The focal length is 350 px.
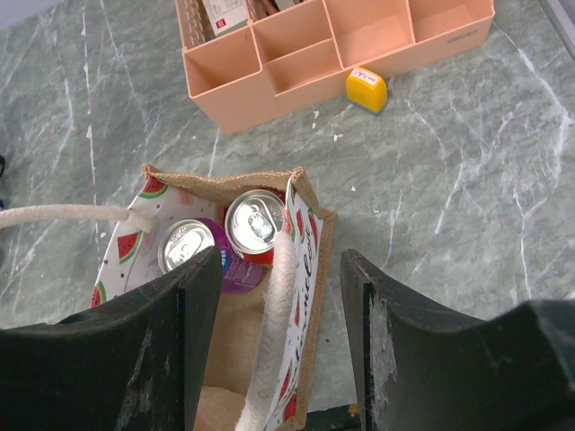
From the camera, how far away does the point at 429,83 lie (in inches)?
15.83

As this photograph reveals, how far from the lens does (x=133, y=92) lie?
514 millimetres

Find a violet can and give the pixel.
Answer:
(193, 250)

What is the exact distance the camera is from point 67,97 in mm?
547

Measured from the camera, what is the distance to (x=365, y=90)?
1.230ft

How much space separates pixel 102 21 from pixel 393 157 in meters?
0.52

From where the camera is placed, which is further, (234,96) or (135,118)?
(135,118)

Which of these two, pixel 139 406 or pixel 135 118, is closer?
pixel 139 406

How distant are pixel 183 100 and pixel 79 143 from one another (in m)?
0.17

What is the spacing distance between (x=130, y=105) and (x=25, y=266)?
0.883 ft

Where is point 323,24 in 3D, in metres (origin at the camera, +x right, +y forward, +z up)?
(0.033, 0.387, 0.208)

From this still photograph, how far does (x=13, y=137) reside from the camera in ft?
1.82

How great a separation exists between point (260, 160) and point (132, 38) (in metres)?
0.31

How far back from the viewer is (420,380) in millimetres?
65

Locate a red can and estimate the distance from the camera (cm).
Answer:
(256, 220), 28.9 cm

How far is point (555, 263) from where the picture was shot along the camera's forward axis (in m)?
0.33

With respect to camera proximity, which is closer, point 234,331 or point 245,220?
point 245,220

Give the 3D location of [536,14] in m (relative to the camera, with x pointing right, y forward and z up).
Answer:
(0.270, 0.390, 0.221)

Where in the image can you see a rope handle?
(274, 341)

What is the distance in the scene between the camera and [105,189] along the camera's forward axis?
0.48 metres
